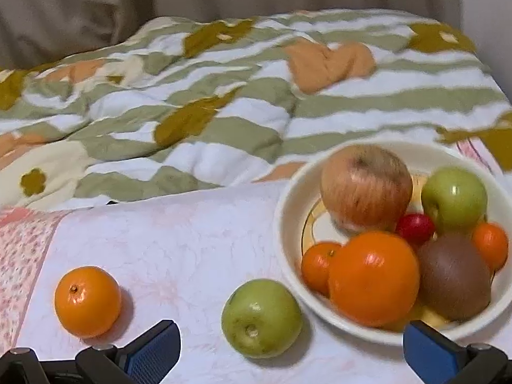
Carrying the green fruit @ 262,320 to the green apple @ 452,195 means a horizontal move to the right in the frame.
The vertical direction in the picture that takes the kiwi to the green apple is up.
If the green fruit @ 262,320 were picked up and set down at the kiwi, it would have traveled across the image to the right.
